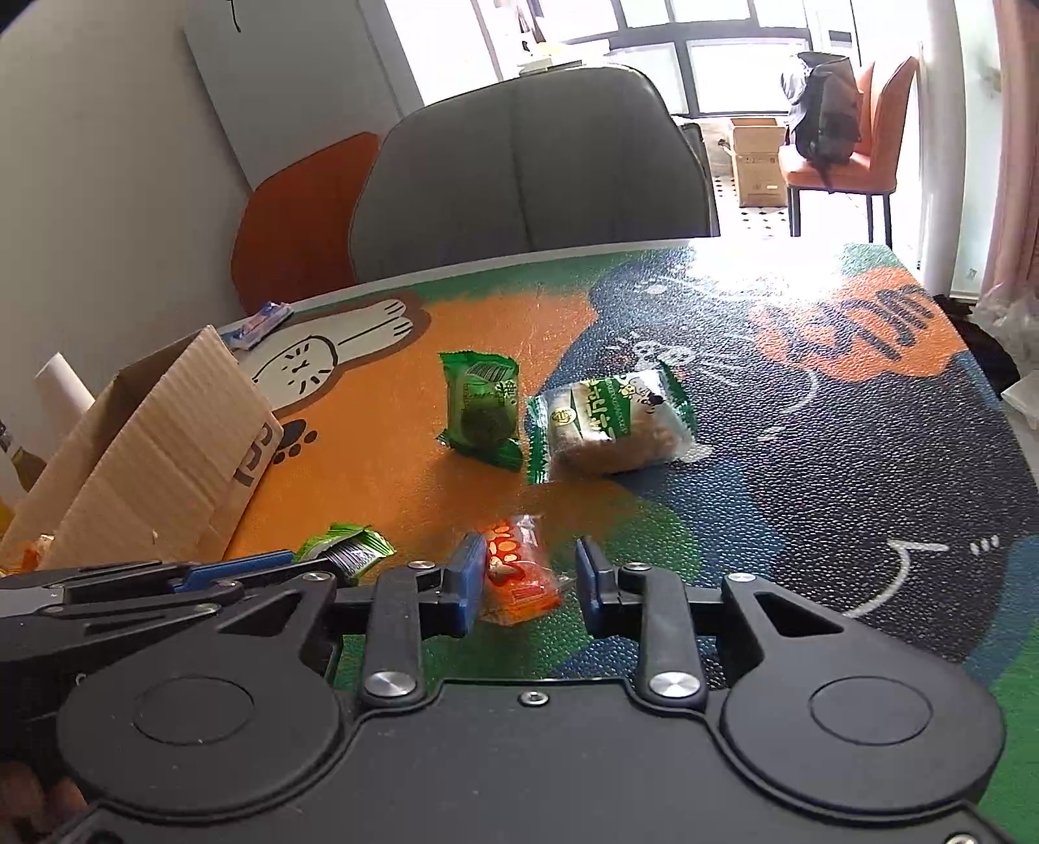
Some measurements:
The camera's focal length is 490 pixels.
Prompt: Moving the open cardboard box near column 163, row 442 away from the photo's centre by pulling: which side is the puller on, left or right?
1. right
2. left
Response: 2. left

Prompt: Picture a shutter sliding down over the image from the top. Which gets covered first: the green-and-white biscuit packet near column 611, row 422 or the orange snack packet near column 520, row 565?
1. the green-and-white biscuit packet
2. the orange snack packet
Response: 1. the green-and-white biscuit packet

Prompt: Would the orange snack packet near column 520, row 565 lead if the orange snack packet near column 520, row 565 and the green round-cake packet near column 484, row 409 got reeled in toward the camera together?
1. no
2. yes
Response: 2. yes

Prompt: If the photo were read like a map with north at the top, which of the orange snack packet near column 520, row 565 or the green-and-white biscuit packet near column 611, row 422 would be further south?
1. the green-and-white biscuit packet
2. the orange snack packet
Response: 2. the orange snack packet

